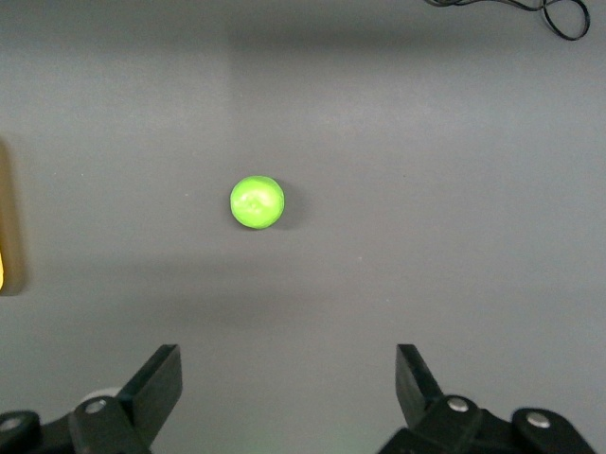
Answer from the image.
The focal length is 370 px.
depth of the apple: 50 cm
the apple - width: 8 cm
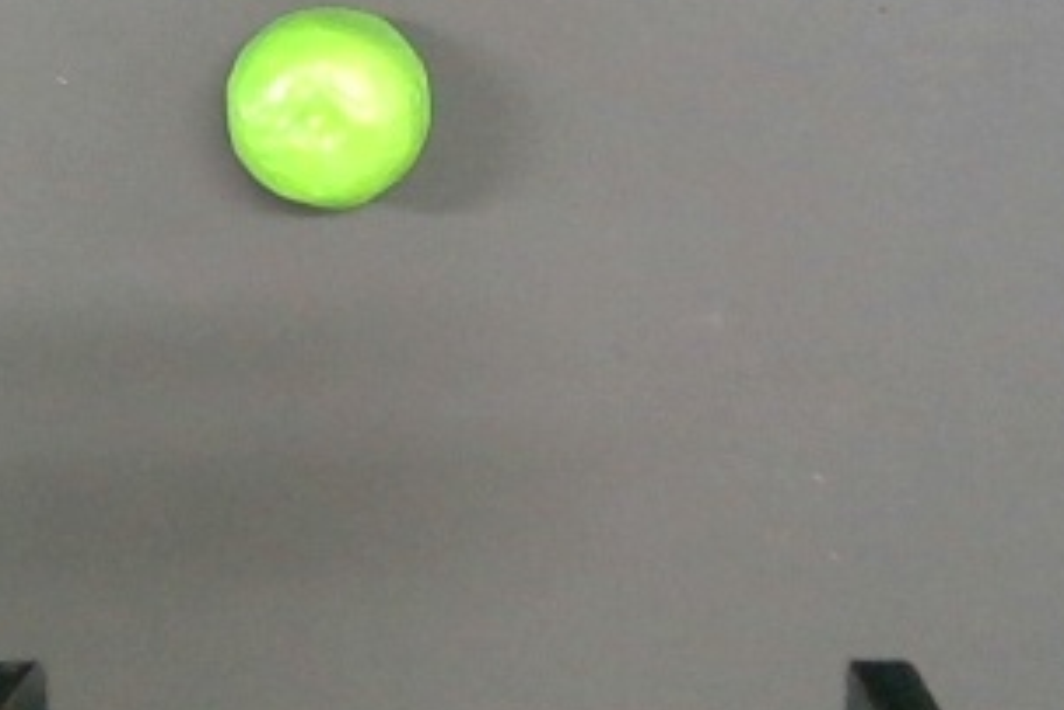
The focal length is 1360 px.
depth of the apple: 49 cm
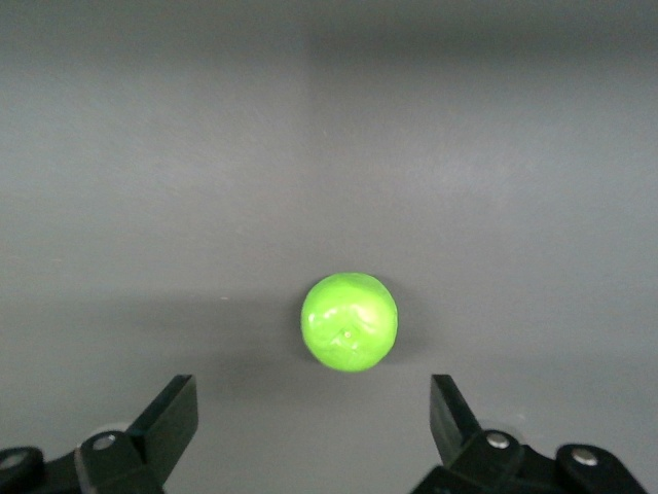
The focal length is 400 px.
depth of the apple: 29 cm
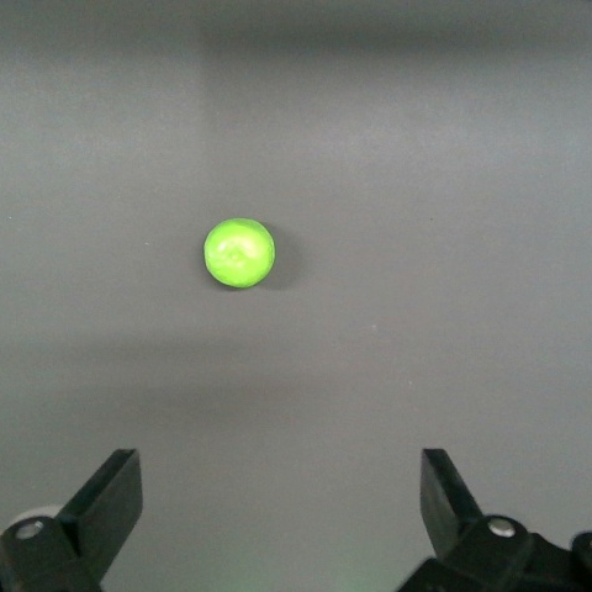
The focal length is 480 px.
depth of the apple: 50 cm
